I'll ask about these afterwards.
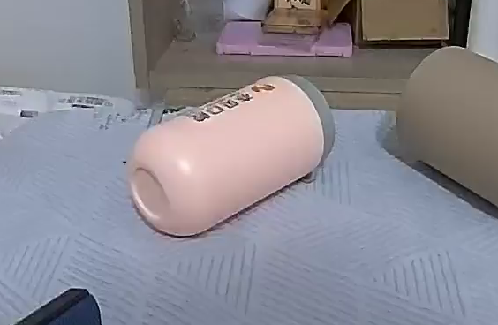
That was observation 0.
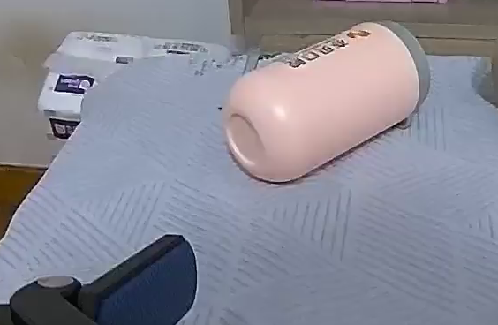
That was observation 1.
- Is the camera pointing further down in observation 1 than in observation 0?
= yes
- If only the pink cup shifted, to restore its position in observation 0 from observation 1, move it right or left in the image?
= left
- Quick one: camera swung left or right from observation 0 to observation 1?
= left
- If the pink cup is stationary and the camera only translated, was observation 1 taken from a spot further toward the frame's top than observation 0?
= no
